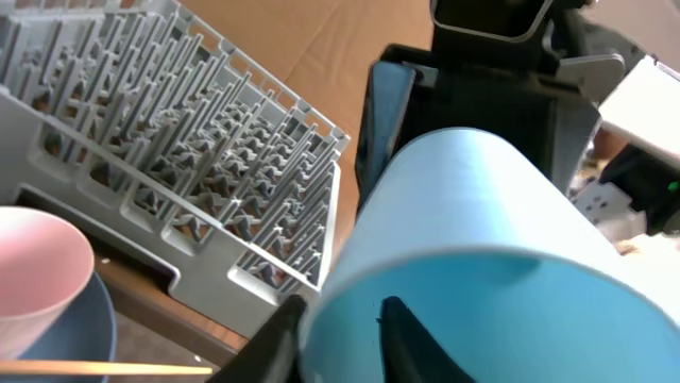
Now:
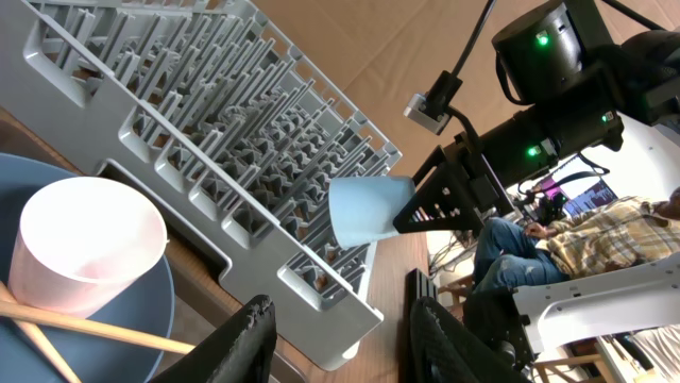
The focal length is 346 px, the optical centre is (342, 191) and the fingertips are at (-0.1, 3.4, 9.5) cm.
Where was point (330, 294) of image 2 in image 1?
[289, 286]
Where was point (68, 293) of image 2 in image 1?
out of view
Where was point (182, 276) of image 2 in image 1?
[125, 294]
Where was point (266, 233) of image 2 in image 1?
[210, 237]
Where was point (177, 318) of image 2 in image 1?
[125, 339]
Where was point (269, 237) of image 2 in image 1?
[213, 241]
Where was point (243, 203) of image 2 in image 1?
[183, 210]
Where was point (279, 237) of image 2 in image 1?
[225, 239]
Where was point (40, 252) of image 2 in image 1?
out of view
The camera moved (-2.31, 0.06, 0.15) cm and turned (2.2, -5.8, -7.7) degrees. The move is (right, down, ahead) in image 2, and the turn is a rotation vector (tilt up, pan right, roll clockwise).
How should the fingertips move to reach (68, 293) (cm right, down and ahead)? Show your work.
In image 1: out of view, so can't triangulate
Estimated depth ~ 19.3 cm
Right of the camera ~ -15.5 cm
Down from the camera ~ 5.7 cm
From the fingertips = (right, down, depth) - fingertips = (-15.5, 5.7, 19.3) - (-0.1, 3.4, 9.5) = (-15.4, 2.3, 9.8) cm
Is that point where the fingertips would close? no
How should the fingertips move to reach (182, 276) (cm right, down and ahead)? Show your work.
In image 1: (125, 294)
Lens distortion: small
Without the rotation = (125, 294) rotated by (-2.2, 5.8, 7.7) degrees = (157, 276)
Shift in x = 157 - 182 = -25 px
Pixels from centre = 157 - 342 = -185 px
Depth = (focal length * move right - pixels from centre * move ahead) / shift = (346 * (-2.31) - (-185) * 0.15) / (-25) = (-799.26 - (-27.75)) / (-25) = -771.51 / (-25) = 30.9 cm
Right of the camera ~ -14.4 cm
Down from the camera ~ 7.6 cm
From the fingertips = (right, down, depth) - fingertips = (-14.4, 7.6, 30.9) - (-0.1, 3.4, 9.5) = (-14.3, 4.2, 21.4) cm
Is that point where the fingertips would close? no
